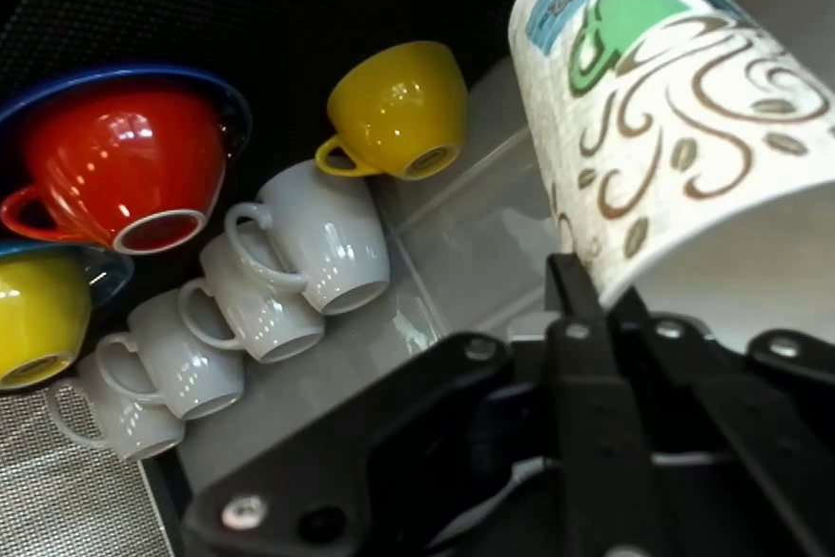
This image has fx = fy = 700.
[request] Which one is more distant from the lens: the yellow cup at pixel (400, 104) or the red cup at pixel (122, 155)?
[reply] The yellow cup
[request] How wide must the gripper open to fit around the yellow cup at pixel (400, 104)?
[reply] 3.5 inches
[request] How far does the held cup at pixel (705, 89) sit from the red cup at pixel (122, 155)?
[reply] 10.6 inches
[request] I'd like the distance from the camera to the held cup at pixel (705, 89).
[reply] 6.0 inches
